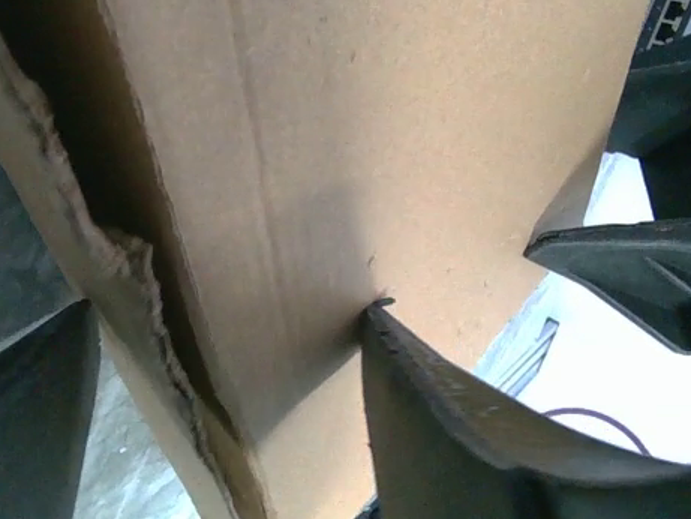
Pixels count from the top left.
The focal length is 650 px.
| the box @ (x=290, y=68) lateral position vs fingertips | Right by 1 centimeter |
